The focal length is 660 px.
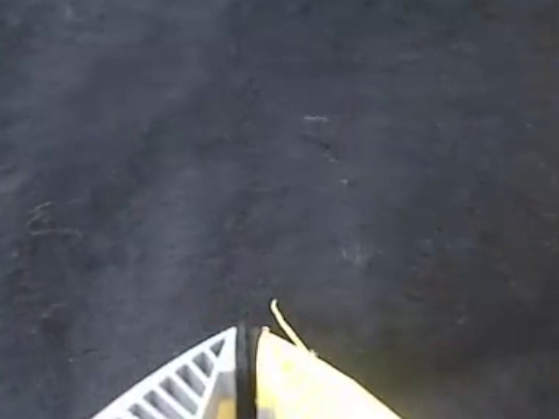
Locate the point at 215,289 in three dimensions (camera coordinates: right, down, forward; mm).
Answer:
(-13, 16, 132)

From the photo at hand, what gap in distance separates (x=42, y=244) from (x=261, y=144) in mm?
49

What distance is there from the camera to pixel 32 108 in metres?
0.137

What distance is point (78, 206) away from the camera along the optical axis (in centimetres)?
13.4

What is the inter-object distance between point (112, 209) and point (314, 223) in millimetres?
41

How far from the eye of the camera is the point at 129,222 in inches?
5.27

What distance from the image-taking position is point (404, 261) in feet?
0.435

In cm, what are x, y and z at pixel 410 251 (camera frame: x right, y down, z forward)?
(2.6, 0.8, 13.3)

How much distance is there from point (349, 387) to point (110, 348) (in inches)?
2.04

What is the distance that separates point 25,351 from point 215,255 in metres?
0.042

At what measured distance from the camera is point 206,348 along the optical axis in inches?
4.57

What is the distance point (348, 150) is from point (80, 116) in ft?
0.182

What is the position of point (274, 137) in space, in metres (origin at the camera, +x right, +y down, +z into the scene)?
(-0.001, -0.015, 0.136)

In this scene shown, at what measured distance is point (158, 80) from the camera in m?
0.138

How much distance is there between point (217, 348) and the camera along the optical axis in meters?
0.120

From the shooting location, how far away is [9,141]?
0.136m

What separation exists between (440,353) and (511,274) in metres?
0.021

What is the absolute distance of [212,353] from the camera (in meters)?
0.116
